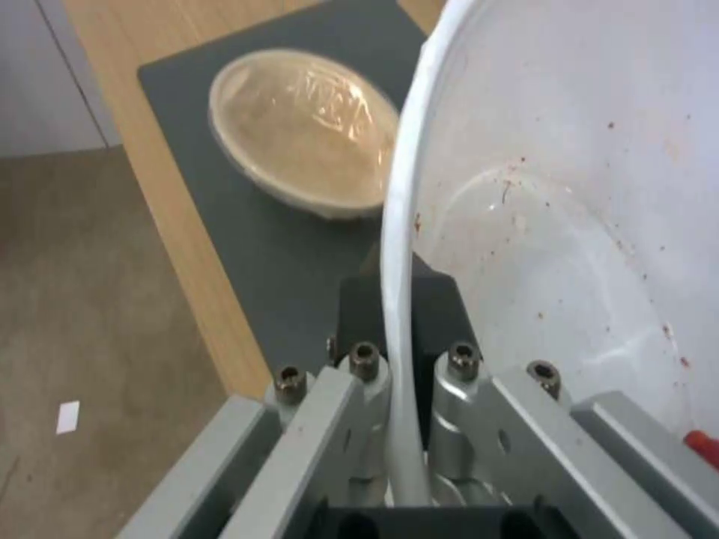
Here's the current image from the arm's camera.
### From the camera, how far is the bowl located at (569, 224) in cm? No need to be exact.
18

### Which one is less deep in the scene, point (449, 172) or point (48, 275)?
point (449, 172)

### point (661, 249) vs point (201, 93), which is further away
point (201, 93)

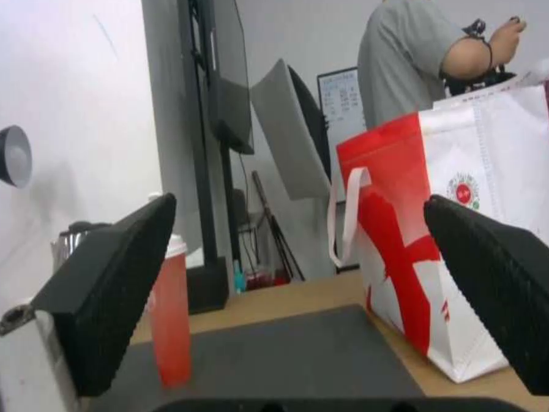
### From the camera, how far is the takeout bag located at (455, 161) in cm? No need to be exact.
42

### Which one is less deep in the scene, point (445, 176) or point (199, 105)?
point (445, 176)

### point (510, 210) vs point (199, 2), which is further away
point (199, 2)

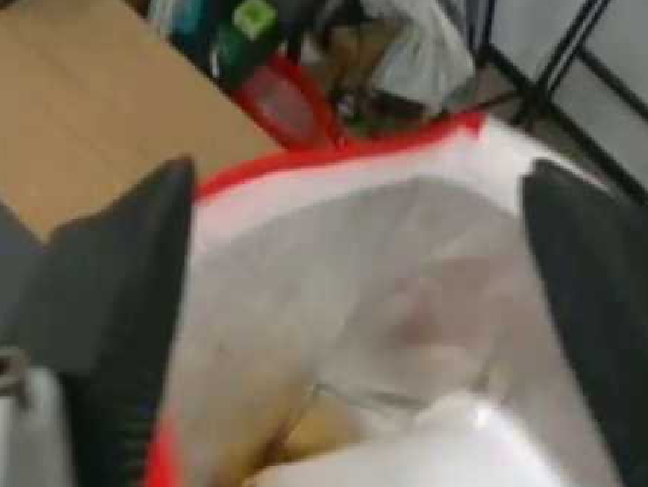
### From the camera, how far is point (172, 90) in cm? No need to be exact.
69

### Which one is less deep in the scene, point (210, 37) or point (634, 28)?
point (210, 37)

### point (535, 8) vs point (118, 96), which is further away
point (535, 8)

